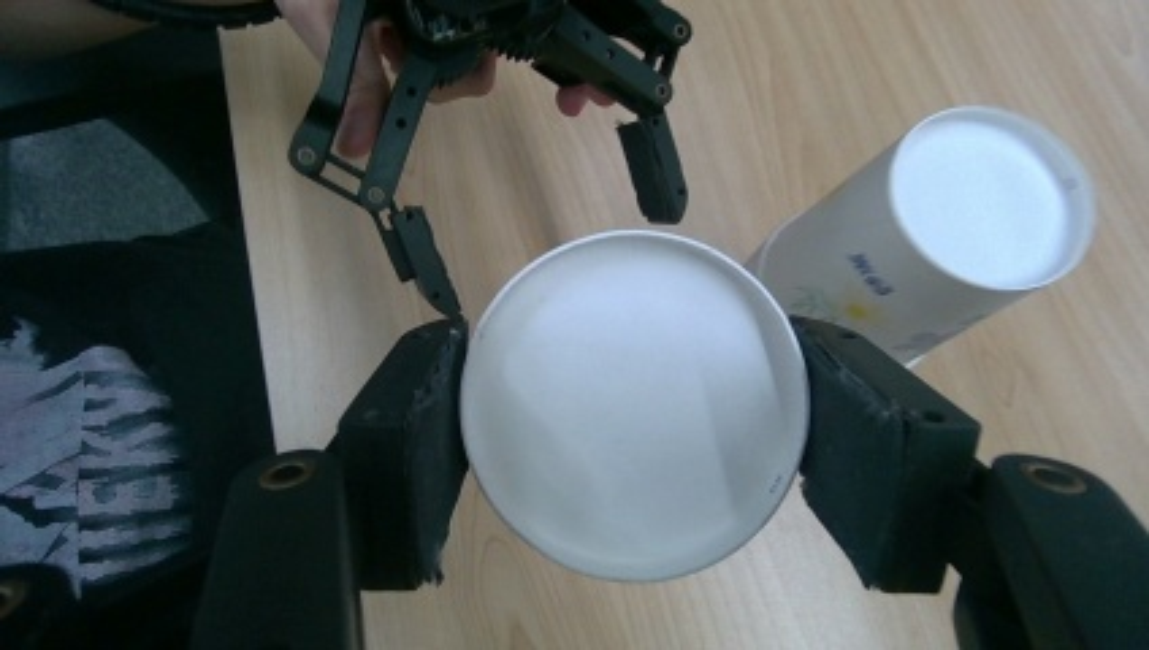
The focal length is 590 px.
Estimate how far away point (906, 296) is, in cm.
16.4
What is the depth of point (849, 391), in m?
0.079
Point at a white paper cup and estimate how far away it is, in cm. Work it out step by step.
Pixel: (952, 228)
Edge pixels: (873, 161), (987, 313)
Size in pixels = √((987 - 873)² + (313 - 161)²) = 190 px
Physical size ≈ 5.1 cm
Depth = focal length · physical size / size in pixels = 590 · 5.1 / 190 = 15.8 cm
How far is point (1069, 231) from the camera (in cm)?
15.4
